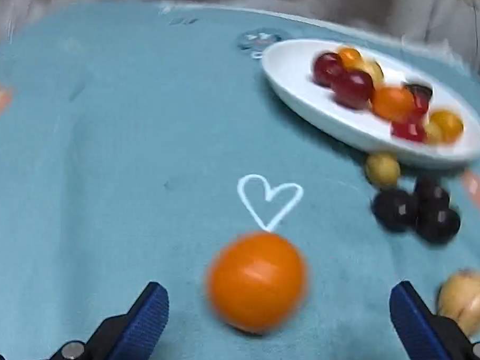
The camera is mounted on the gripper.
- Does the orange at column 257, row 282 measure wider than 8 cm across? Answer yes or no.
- no
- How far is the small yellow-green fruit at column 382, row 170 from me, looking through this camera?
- 23.1 cm
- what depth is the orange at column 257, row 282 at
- 12.2 cm
